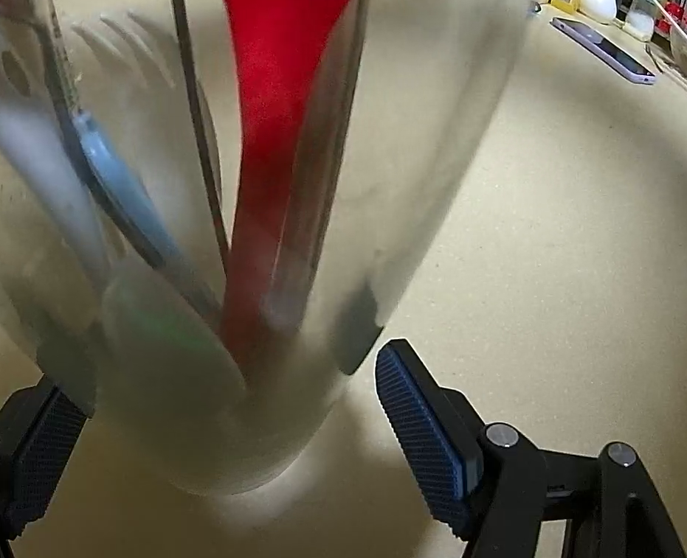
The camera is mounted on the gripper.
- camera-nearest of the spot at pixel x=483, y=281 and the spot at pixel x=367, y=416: the spot at pixel x=367, y=416
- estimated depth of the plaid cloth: not in the image
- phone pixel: x=608, y=49
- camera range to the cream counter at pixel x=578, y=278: 0.207 m
